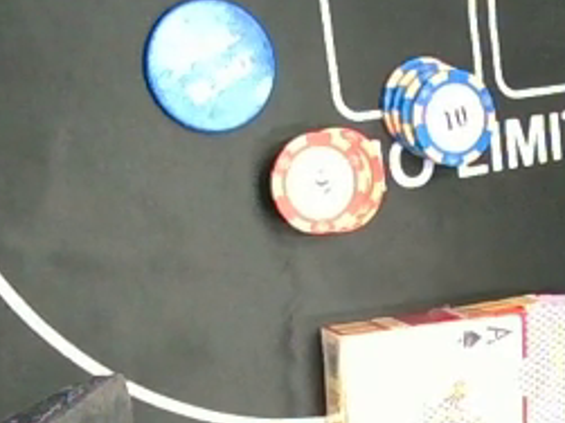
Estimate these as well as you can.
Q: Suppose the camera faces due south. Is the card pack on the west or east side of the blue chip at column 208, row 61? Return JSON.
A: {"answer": "west"}
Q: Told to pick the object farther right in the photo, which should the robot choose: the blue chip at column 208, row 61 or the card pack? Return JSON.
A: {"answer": "the card pack"}
